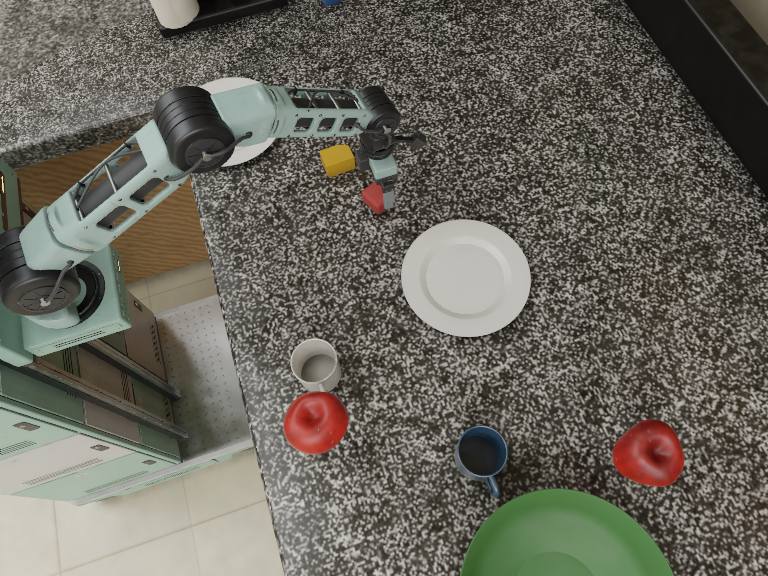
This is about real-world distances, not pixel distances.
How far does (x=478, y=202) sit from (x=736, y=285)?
22.86 inches

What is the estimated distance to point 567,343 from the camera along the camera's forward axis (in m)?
1.189

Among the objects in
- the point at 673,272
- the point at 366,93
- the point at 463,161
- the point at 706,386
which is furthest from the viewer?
the point at 463,161

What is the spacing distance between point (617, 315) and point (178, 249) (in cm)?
165.3

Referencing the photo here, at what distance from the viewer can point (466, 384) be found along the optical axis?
1.163 m

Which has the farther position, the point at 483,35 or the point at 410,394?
the point at 483,35

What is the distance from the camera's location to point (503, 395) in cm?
115.1

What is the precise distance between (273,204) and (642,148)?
896 mm

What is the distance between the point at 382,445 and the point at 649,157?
92.4cm

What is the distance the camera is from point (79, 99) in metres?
1.505

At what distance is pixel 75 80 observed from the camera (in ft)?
5.027

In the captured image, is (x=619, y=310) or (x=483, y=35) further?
(x=483, y=35)

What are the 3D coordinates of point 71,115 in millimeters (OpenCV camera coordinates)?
(-812, -448, 1484)

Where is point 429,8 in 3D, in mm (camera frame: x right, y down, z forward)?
(127, -778, 1590)

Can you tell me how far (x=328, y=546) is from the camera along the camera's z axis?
1.052m

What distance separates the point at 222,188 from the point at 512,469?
2.986 feet

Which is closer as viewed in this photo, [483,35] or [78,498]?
[483,35]

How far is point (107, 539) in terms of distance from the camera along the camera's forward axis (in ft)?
6.384

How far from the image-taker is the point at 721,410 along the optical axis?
112.3 centimetres

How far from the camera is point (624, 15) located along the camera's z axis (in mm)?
1552

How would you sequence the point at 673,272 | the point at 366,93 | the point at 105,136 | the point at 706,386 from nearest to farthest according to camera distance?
the point at 366,93
the point at 706,386
the point at 673,272
the point at 105,136

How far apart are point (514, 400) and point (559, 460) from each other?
139mm

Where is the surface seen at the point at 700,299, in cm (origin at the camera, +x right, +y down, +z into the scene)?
(67.5, 2.5, 121.7)
